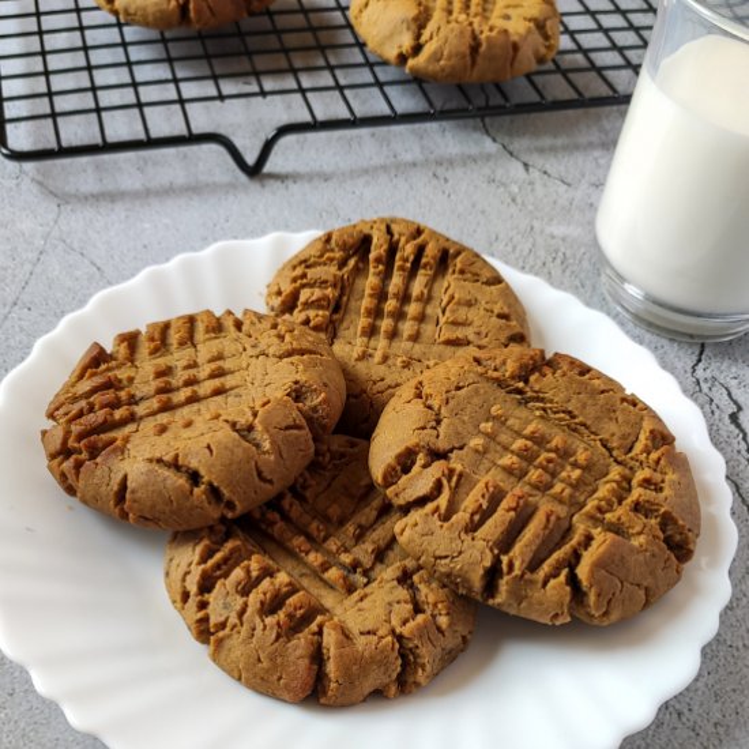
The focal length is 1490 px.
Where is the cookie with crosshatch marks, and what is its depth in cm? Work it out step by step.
Location: (538, 486)
Endpoints: (383, 413), (688, 557)
Span in the image = sqrt((688 - 383)^2 + (557 - 413)^2) = 337 px
Physical span ≈ 7.3 cm
Depth = focal length * physical span / span in the image = 1490 * 7.3 / 337 = 32.3 cm
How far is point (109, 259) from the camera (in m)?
0.435
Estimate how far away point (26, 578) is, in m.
0.317
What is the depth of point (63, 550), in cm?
32.5
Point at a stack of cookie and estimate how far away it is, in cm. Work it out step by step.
Location: (375, 470)
Endpoints: (48, 432), (696, 503)
Span in the image = sqrt((696 - 48)^2 + (503 - 432)^2) = 652 px
Physical span ≈ 14.3 cm
Depth = focal length * physical span / span in the image = 1490 * 14.3 / 652 = 32.7 cm
